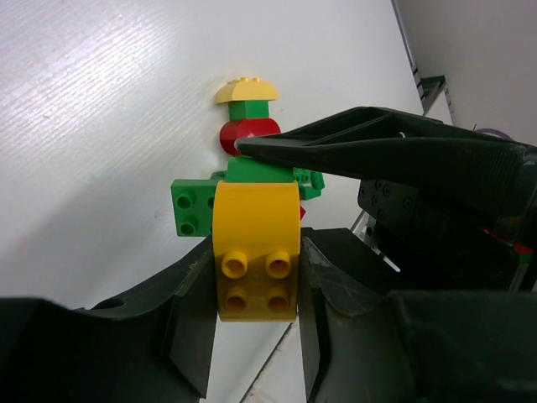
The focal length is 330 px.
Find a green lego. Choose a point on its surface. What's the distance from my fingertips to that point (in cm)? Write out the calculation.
Where the fingertips would meet: at (257, 242), depth ≈ 14.9 cm
Green lego: at (193, 195), depth ≈ 16.3 cm
Ahead = object depth - fingertip depth = 16.3 - 14.9 = 1.4 cm
Right of the fingertips ≈ -3.3 cm
Down from the fingertips ≈ -2.2 cm
Total distance = √(ahead² + right² + down²) = √(1.4² + (-3.3)² + (-2.2)²) = 4.2 cm
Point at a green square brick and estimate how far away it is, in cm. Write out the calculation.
Location: (241, 109)
Edge pixels: (229, 111), (268, 108)
Span in the image = √((268 - 229)² + (111 - 108)²) = 39 px
Real span ≈ 4.1 cm
Depth = focal length · real span / span in the image = 330 · 4.1 / 39 = 34.7 cm
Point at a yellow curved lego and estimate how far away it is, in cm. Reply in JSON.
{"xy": [256, 216], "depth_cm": 12.2}
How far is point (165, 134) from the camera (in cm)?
31.6
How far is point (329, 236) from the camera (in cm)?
19.6
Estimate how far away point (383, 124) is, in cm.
15.8
